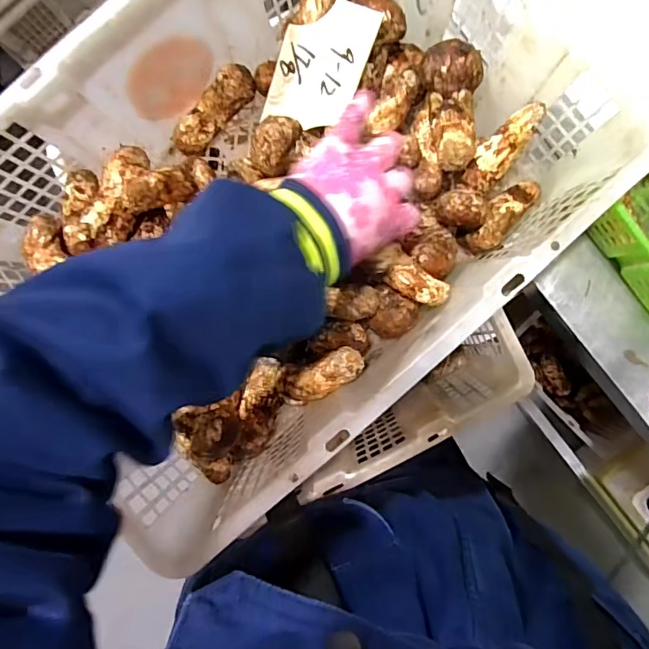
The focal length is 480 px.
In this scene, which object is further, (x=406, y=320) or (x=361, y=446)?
(x=361, y=446)

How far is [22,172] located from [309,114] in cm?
25.6

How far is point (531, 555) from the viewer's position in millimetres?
398

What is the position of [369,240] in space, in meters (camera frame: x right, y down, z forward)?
(0.030, -0.056, 0.313)

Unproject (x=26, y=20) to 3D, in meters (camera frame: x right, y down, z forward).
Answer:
(-0.549, -0.564, 0.866)

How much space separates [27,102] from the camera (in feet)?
1.156

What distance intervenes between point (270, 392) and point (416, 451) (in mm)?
160

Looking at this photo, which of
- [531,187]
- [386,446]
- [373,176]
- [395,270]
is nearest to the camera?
[373,176]

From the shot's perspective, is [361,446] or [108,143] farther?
[361,446]

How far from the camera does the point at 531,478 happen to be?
1188mm

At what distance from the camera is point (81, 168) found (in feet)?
1.450

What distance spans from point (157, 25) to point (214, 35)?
5.4 cm

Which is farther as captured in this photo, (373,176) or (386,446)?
(386,446)

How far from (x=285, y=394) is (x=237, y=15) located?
1.127 ft

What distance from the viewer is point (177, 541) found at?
365mm

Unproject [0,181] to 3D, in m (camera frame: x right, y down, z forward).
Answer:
(-0.268, -0.120, 0.397)

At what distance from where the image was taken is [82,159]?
1.433 feet

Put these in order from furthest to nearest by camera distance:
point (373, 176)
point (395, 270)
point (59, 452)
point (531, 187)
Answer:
point (531, 187)
point (395, 270)
point (373, 176)
point (59, 452)

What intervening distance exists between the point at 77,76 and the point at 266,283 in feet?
0.851

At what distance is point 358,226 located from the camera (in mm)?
306

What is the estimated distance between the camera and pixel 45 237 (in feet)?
1.439

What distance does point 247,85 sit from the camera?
0.457 metres

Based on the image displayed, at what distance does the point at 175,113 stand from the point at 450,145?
0.273 metres
